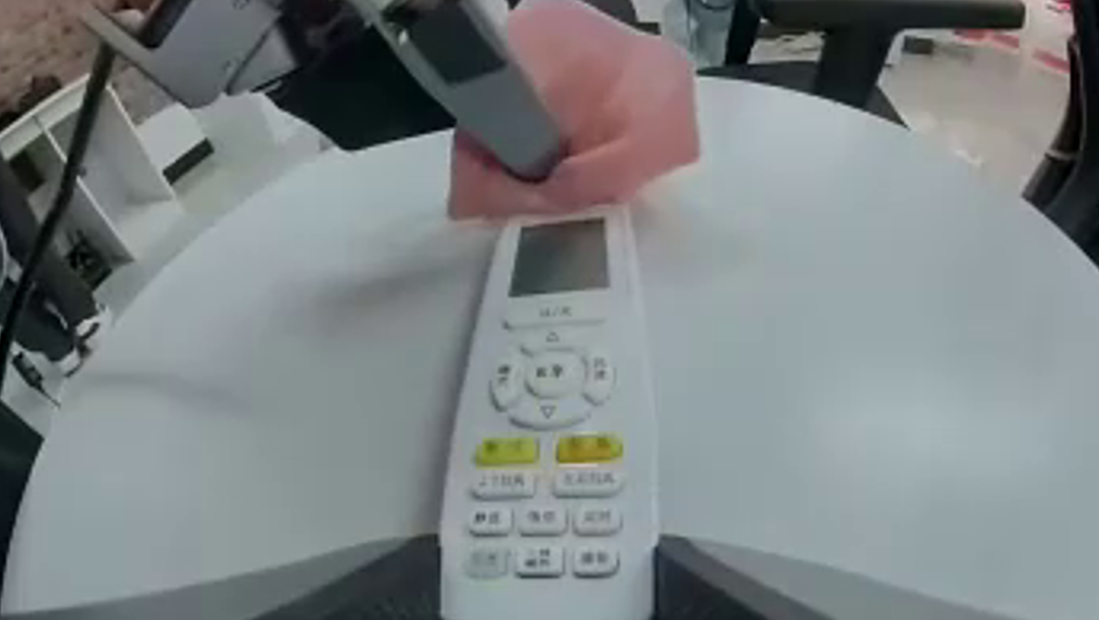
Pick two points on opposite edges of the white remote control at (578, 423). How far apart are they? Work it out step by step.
Actual size ≈ 5.2 cm
Endpoints: (455, 423), (653, 423)
Size in the image = 653 - 455 = 198 px
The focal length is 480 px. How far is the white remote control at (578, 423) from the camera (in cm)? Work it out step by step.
Depth = focal length * actual size / size in the image = 480 * 5.2 / 198 = 12.6 cm
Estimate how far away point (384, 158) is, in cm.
29.3
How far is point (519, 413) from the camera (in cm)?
12.5
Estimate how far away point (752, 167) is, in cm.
22.8
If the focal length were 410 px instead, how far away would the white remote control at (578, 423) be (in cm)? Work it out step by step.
Depth = focal length * actual size / size in the image = 410 * 5.2 / 198 = 10.8 cm
